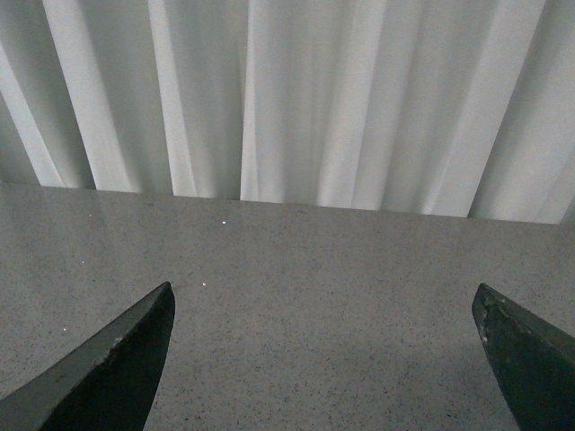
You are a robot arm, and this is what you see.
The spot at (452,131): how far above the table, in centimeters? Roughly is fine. 16
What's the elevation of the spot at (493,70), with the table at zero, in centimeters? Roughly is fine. 25
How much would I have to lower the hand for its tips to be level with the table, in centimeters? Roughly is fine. 26
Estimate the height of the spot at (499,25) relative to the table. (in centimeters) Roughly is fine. 31
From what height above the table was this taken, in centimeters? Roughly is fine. 33
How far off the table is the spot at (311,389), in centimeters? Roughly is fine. 0
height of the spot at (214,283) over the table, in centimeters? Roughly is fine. 0
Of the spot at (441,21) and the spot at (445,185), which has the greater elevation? spot at (441,21)
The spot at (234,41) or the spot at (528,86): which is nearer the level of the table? spot at (528,86)
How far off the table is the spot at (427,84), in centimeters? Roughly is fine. 23
